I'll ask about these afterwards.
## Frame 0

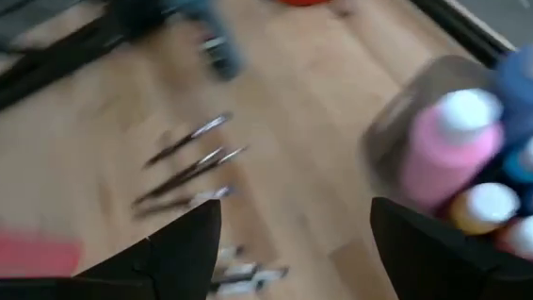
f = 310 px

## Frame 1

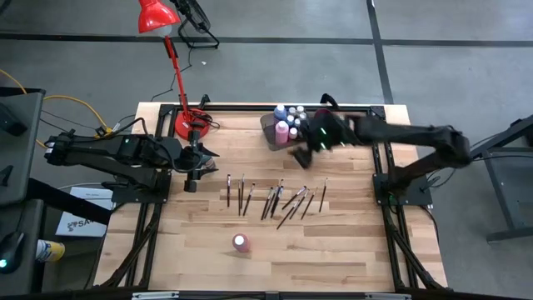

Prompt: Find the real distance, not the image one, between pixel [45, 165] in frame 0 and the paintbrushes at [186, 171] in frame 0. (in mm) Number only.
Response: 249

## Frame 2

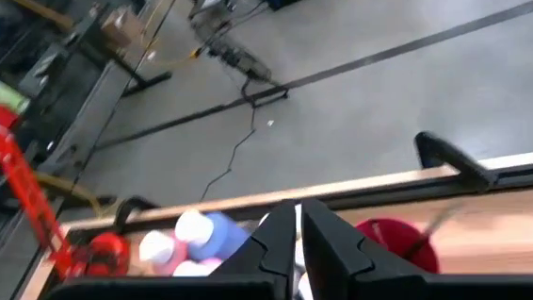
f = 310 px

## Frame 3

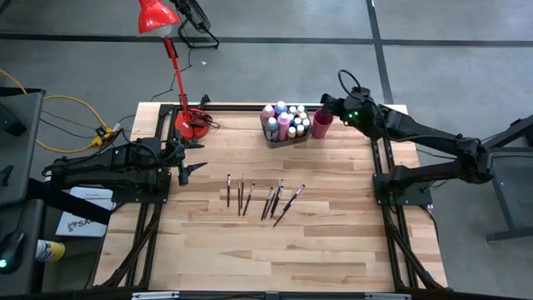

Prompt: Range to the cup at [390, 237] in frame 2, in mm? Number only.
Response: 241

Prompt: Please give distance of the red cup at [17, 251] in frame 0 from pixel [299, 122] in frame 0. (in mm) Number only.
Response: 338

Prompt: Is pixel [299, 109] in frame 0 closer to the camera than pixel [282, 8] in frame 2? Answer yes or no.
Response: yes

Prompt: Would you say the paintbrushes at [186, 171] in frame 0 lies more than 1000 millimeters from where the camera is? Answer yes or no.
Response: no

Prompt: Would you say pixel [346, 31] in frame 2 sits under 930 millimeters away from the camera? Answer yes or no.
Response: no

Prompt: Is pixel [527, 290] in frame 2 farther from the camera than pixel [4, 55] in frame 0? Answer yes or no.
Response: no

